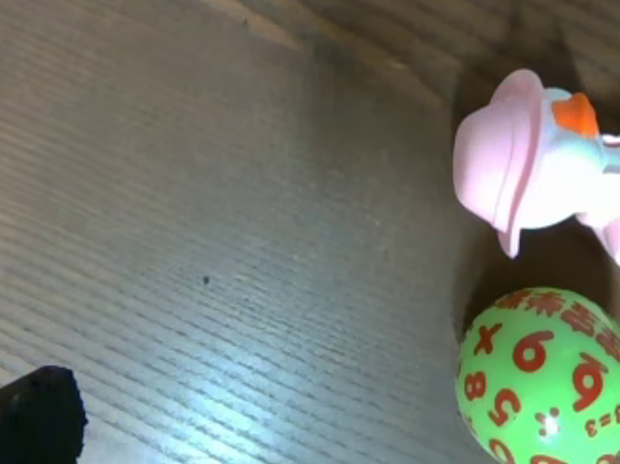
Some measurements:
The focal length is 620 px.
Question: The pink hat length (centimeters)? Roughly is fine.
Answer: Approximately 6 cm.

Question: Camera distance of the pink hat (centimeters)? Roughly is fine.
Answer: Estimated at 22 cm.

